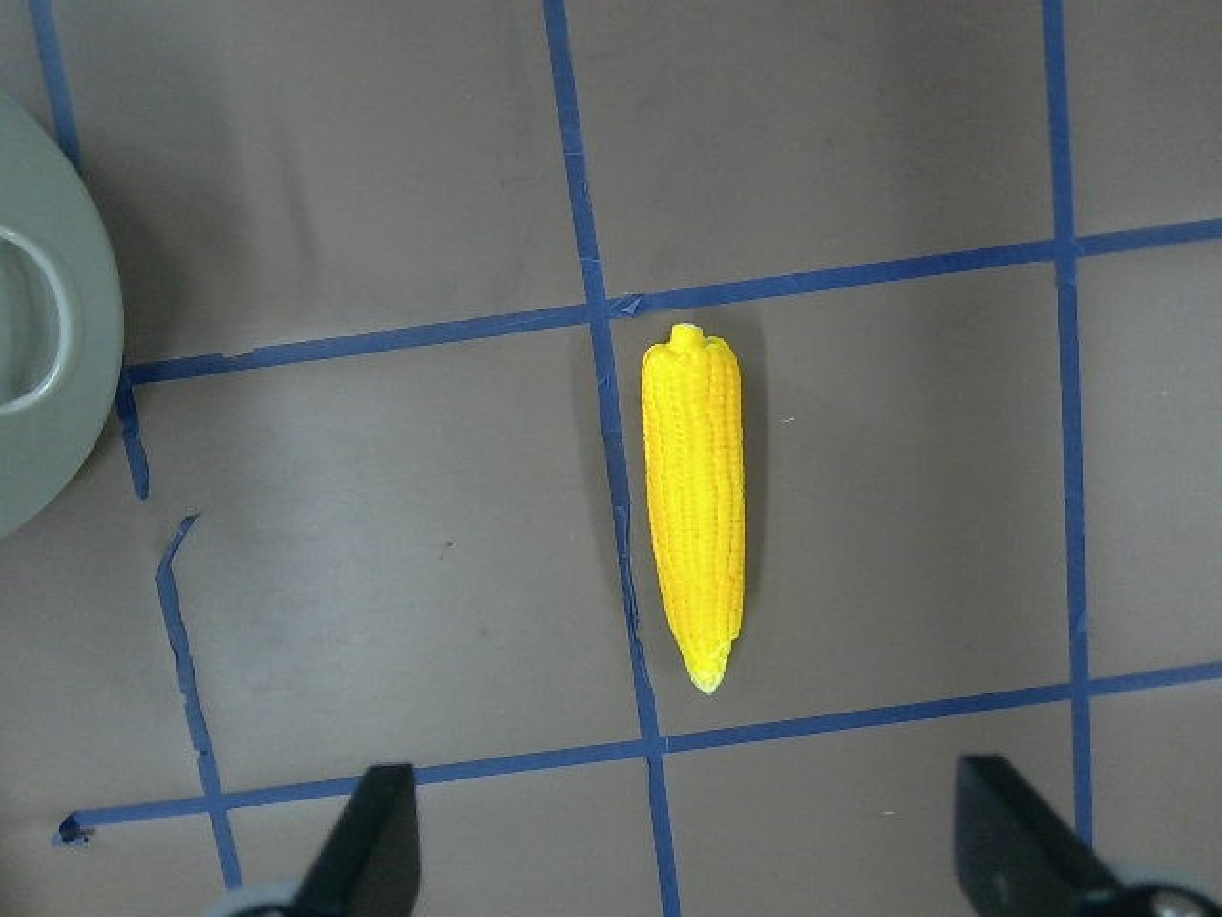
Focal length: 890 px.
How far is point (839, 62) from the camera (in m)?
0.428
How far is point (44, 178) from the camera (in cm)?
37.2
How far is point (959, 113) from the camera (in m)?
0.433
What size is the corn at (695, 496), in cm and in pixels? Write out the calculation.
Actual span ≈ 18.6 cm
Endpoints: (688, 325), (704, 689)
Apparent span = √((704 - 688)² + (689 - 325)²) = 364 px
